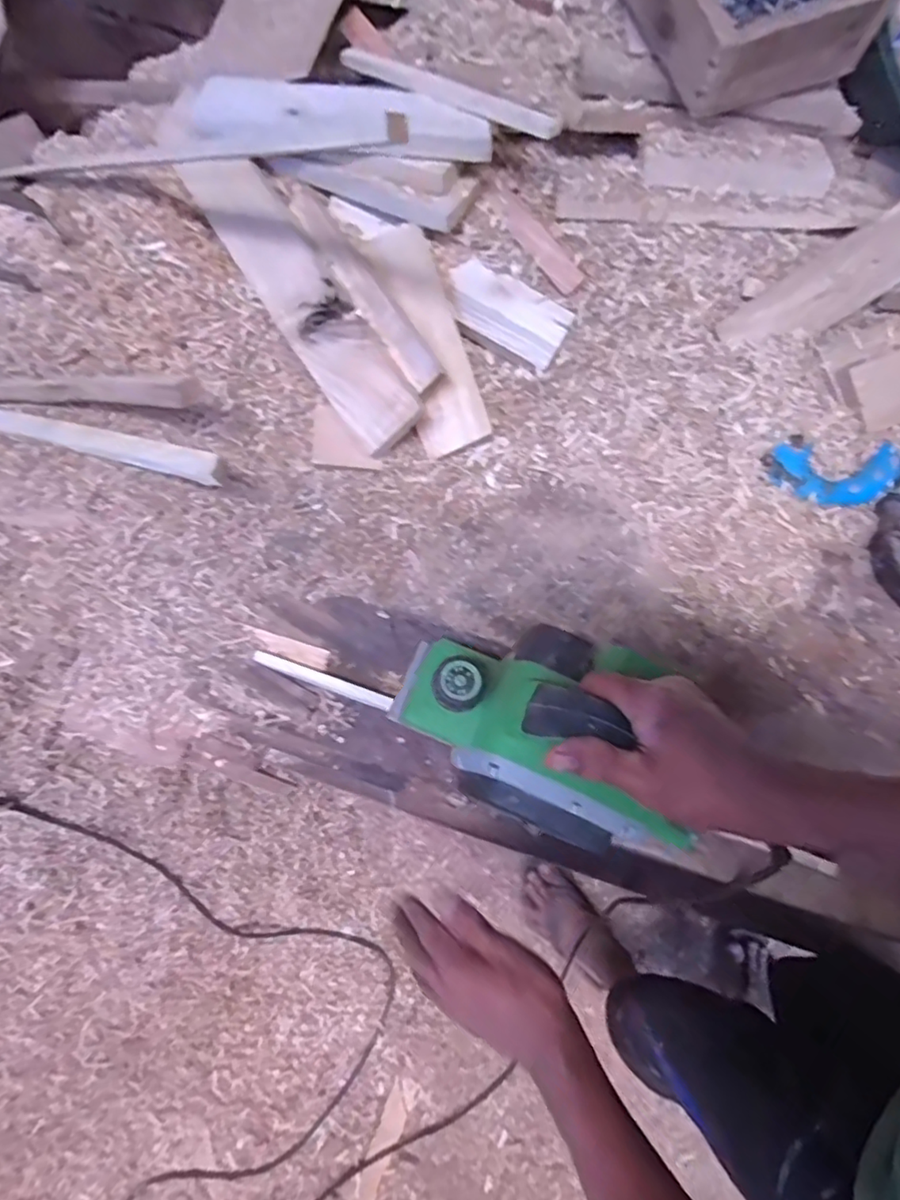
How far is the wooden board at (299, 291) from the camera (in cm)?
60.4
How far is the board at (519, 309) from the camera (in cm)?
63.4
